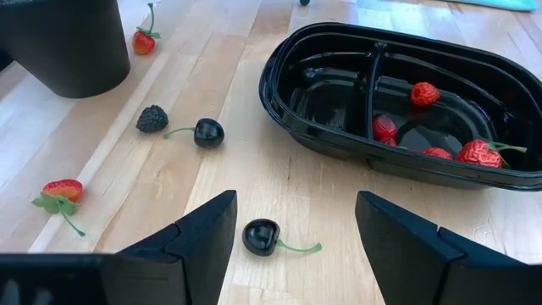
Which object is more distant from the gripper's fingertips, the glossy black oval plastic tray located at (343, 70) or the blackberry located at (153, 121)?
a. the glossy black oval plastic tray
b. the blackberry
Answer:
a
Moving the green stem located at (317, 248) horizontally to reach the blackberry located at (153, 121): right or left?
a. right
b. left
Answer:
b
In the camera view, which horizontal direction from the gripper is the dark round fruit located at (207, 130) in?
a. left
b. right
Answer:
a
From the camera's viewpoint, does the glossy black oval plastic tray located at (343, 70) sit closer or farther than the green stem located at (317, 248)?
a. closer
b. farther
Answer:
b
